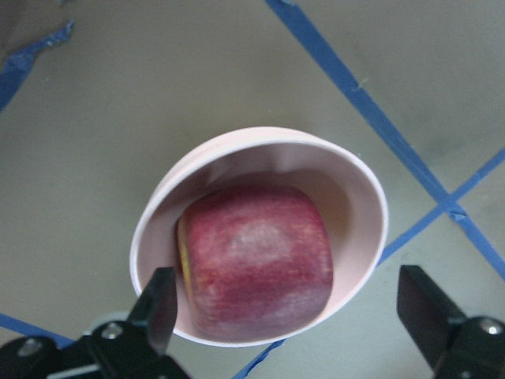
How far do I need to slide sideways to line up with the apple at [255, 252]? 0.5 in left.
